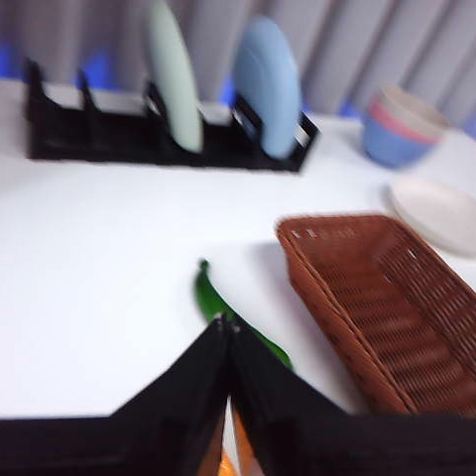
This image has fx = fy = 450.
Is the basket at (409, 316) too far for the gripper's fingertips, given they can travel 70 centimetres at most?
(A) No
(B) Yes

(A) No

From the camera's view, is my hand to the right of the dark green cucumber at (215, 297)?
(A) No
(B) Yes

(B) Yes

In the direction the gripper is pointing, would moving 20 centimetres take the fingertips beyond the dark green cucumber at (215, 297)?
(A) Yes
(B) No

(B) No

